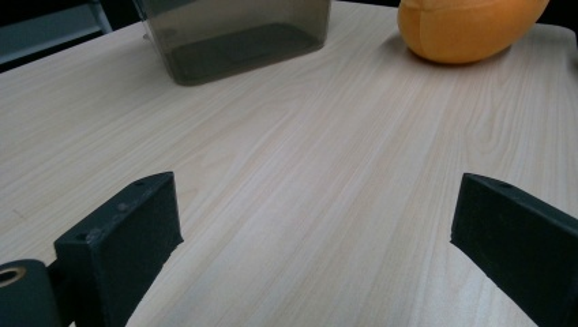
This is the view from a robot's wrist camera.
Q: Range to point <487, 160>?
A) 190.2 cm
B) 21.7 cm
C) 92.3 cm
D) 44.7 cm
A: B
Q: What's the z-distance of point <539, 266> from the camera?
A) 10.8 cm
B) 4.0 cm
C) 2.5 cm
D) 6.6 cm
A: D
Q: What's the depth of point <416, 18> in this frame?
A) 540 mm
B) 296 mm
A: B
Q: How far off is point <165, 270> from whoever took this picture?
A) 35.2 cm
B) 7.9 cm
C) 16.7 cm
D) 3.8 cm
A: C
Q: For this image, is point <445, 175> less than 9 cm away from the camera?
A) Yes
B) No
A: B
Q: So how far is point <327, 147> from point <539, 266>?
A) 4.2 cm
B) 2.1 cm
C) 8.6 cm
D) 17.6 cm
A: D
